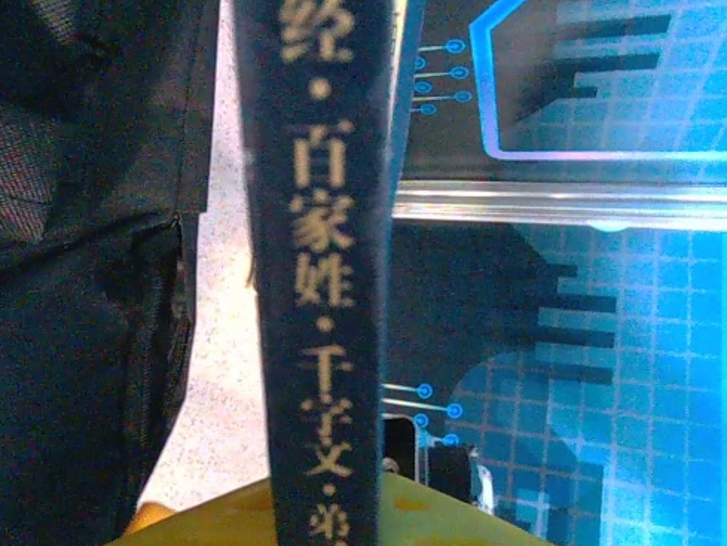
Tell me how far into the scene the point at 185,325 sits, measured from the camera. Report lengths in mm. Format: JSON
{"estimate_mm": 249}
Tell me how far into the scene the point at 451,394 sits, measured from the camera. Report lengths in mm. Format: JSON
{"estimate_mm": 711}
Tell me how far into the scene the point at 656,307 sits, measured from the camera. Report lengths in mm. Format: JSON
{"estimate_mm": 689}
Tell me how far into the scene the point at 666,403 sits, measured from the camera. Report lengths in mm. Format: JSON
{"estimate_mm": 650}
Tell me how far into the scene the point at 698,289 sits, measured from the camera. Report lengths in mm. Format: JSON
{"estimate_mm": 685}
Tell me how far into the scene the point at 403,412 sits, measured from the camera. Report lengths in mm. Format: JSON
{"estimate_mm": 718}
Can you measure the point at 451,394 to the point at 698,289? Report lengths in mm. Format: JSON
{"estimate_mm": 307}
